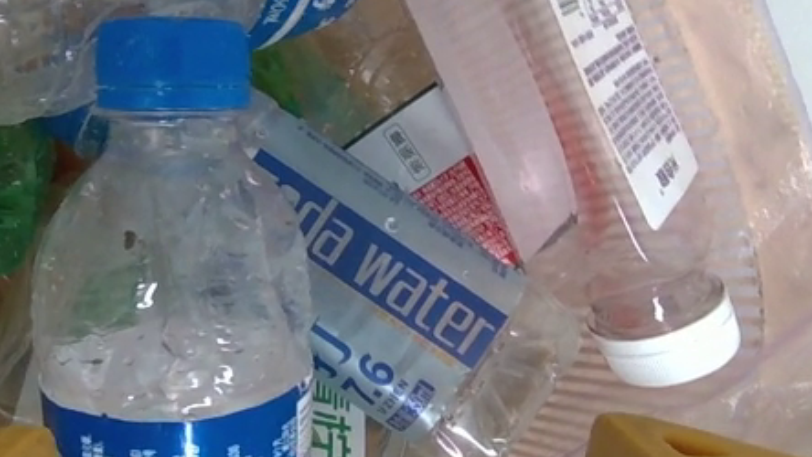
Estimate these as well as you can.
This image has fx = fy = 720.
Operator: Consider two statements: the white cap at pixel (686, 355) is to the right of the bottle at pixel (169, 313), and the white cap at pixel (686, 355) is to the left of the bottle at pixel (169, 313). Which statement fails, the second claim or the first claim?
Robot: the second claim
Operator: Suppose something hits the white cap at pixel (686, 355) on the side next to the bottle at pixel (169, 313). Does the white cap at pixel (686, 355) move left or right in the image?
Robot: right
Operator: Using a camera frame where z increases straight out from the lens, is the z value of the white cap at pixel (686, 355) larger than that of the bottle at pixel (169, 313)?
Robot: yes
